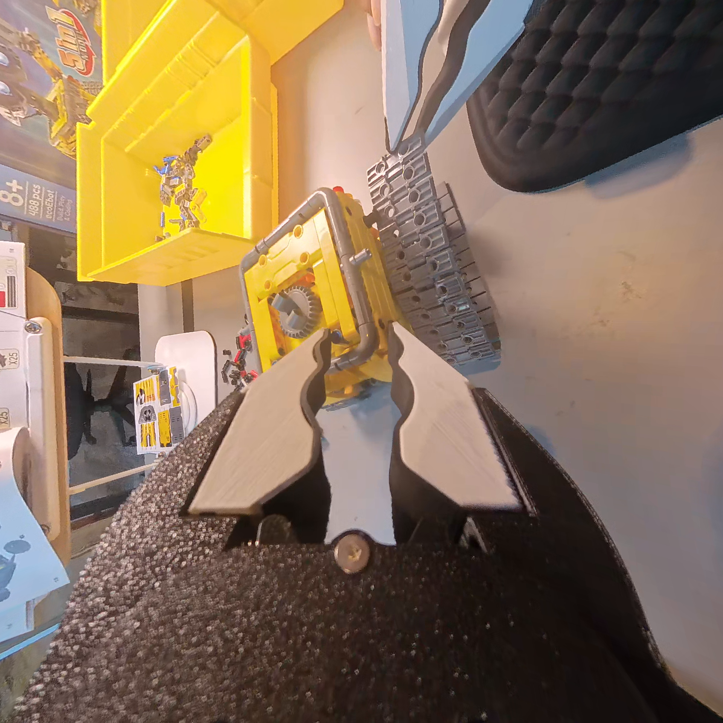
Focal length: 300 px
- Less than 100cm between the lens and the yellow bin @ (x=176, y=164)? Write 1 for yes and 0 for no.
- 1
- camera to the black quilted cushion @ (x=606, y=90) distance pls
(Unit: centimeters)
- ~17.1cm
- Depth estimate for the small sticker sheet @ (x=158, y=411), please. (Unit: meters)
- ~0.488m
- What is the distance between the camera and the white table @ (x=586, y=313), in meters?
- ~0.193m
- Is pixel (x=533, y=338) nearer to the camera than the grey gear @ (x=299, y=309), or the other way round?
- The grey gear @ (x=299, y=309)
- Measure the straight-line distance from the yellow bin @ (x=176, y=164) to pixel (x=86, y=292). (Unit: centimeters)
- ~213.1cm
